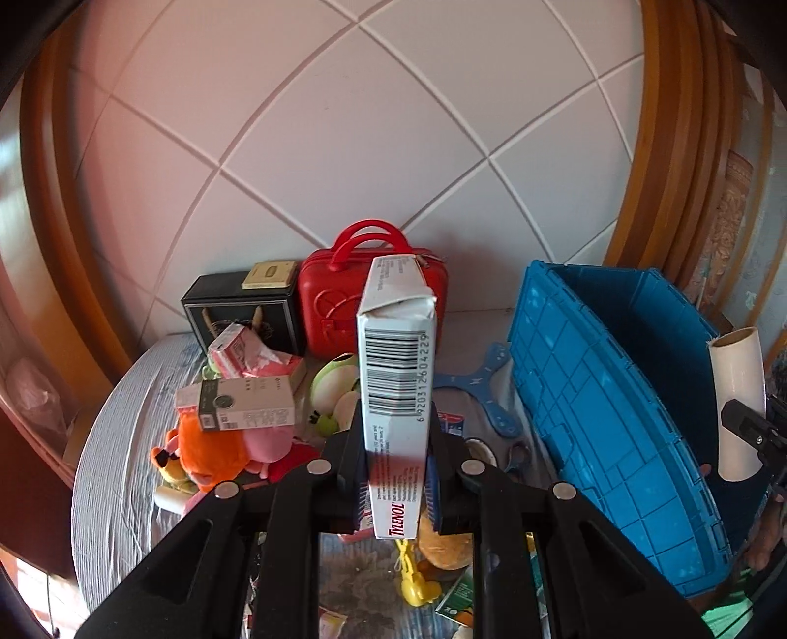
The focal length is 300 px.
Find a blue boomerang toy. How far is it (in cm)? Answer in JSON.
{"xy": [487, 393], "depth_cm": 62.8}
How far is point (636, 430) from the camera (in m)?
0.254
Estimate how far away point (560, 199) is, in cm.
66.6
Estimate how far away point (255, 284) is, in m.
0.589
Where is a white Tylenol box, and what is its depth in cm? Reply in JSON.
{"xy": [396, 384], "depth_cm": 7.5}
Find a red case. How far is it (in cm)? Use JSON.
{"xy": [340, 305], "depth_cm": 57.1}
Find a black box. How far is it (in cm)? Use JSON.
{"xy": [241, 310], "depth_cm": 59.1}
